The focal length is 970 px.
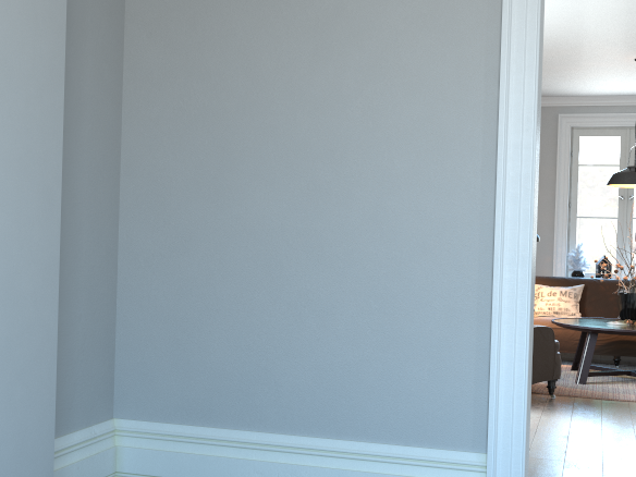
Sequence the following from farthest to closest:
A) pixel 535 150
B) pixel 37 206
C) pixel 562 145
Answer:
pixel 562 145 → pixel 535 150 → pixel 37 206

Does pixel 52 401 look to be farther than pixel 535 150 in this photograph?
No

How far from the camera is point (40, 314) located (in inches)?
115

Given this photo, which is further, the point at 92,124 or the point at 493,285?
the point at 92,124

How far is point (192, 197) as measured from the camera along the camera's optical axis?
3874 mm

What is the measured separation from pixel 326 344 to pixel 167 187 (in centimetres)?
91

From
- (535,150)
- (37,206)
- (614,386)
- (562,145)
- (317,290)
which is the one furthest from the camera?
(562,145)

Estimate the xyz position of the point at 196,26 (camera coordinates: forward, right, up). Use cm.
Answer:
(388, -49, 85)

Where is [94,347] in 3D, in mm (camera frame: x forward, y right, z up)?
(3792, -886, -433)

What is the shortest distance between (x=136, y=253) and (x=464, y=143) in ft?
4.57

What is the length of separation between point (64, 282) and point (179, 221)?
21.7 inches

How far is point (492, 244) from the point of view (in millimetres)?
3545

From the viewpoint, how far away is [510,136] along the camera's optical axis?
351cm

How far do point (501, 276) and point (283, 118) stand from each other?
1.04 m

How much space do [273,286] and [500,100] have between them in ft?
3.64

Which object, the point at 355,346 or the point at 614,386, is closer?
the point at 355,346

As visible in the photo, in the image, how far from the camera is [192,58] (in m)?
3.88

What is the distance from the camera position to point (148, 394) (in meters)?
3.92

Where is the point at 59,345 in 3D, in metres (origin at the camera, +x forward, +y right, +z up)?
(3.54, -0.96, -0.40)

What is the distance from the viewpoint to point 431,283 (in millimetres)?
3604

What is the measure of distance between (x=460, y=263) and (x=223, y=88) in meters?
1.16

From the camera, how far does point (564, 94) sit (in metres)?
10.3

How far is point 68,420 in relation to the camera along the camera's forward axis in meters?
3.61
